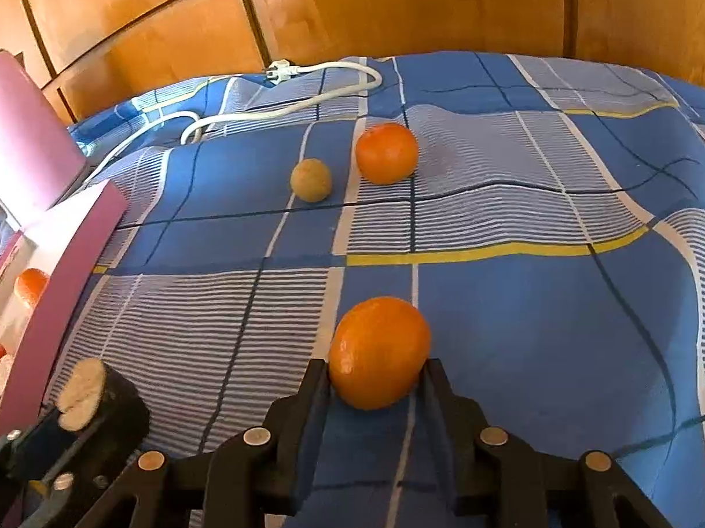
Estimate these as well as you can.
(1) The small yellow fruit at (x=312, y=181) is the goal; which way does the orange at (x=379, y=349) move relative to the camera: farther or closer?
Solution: Farther
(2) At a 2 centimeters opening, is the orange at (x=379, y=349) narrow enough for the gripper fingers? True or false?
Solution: False
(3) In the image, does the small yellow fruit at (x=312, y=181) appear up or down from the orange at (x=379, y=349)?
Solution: Up
